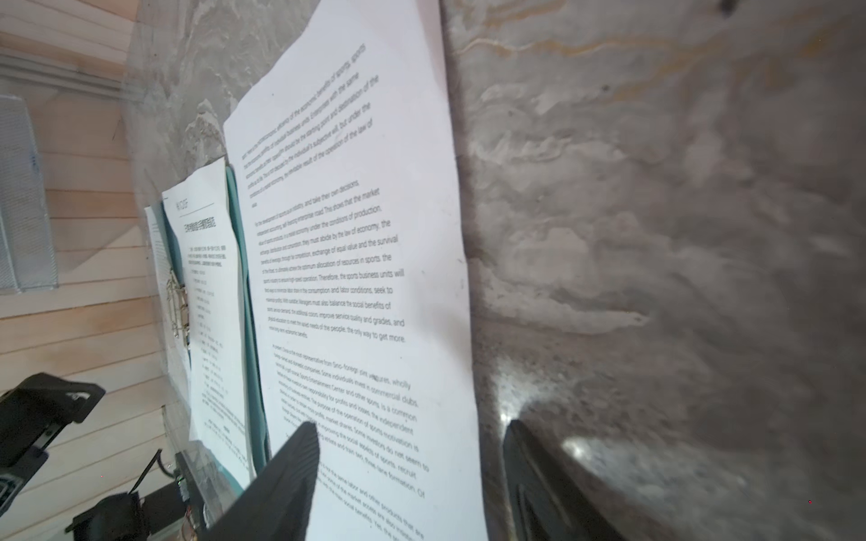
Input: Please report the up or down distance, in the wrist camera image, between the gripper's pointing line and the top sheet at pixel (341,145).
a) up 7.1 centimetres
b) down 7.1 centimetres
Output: a
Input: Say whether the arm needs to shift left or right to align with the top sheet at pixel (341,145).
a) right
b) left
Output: b
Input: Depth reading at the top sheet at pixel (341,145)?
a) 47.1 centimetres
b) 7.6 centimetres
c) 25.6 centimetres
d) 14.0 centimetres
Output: d
